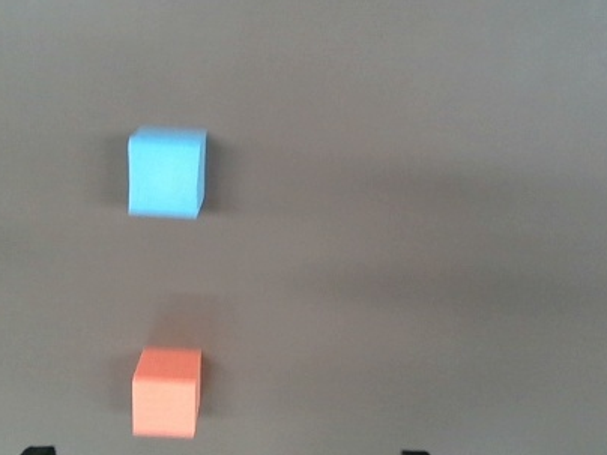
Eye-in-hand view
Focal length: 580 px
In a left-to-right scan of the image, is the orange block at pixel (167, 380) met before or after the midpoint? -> Before.
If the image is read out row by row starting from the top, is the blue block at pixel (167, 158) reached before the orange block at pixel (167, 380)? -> Yes.
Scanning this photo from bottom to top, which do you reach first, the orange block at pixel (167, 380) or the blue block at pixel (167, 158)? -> The orange block.
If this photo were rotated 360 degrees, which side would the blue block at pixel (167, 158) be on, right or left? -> Left.
